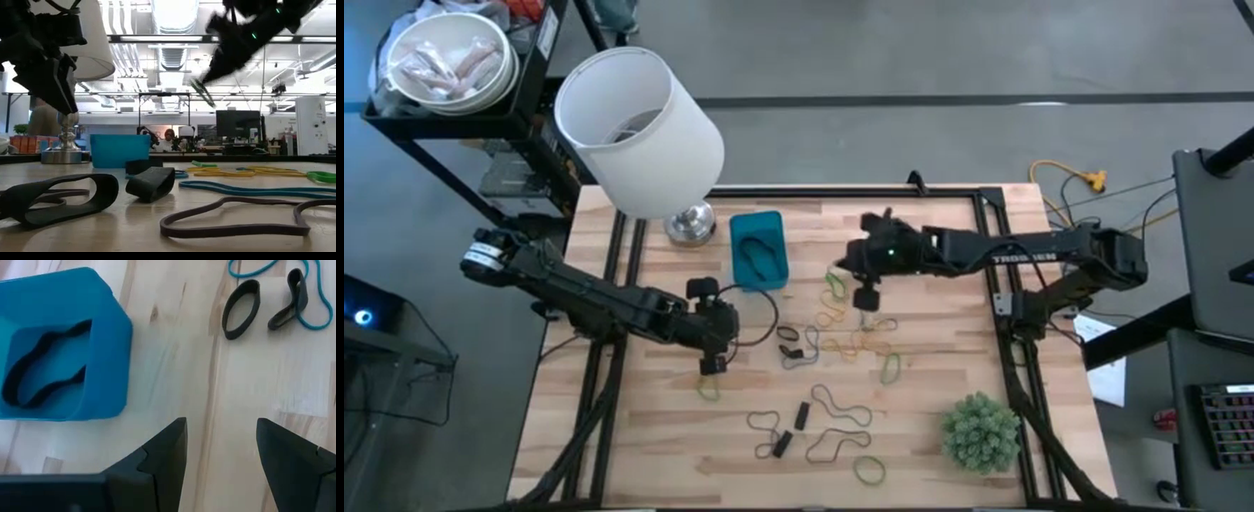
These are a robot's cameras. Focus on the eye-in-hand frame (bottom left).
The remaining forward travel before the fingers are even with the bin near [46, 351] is sixteen centimetres.
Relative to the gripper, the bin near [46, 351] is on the left.
